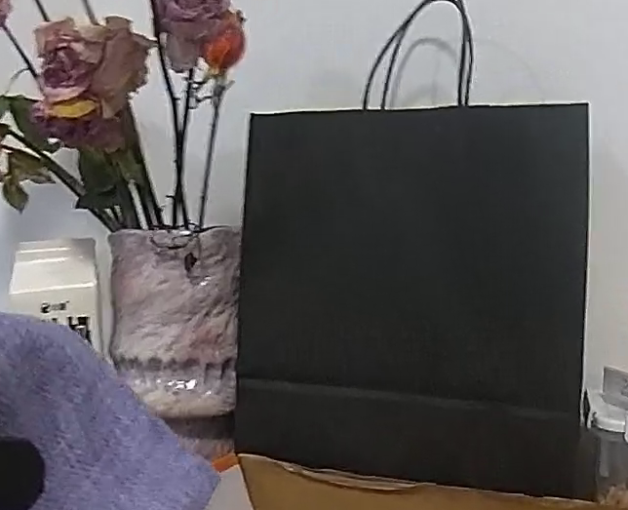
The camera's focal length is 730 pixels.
Q1. What's the distance from my viewpoint to the spot at pixel (x=173, y=334)? [mm] No need to be exact.
A1. 540

Q2. What's the distance from my viewpoint to the spot at pixel (x=619, y=374)? [mm] No need to be exact.
A2. 477

Q3. What's the distance from my viewpoint to the spot at pixel (x=292, y=160)? [mm] No need to be exact.
A3. 526

Q4. What's the distance from my viewpoint to the spot at pixel (x=602, y=386)? [mm] No need to be exact.
A4. 540

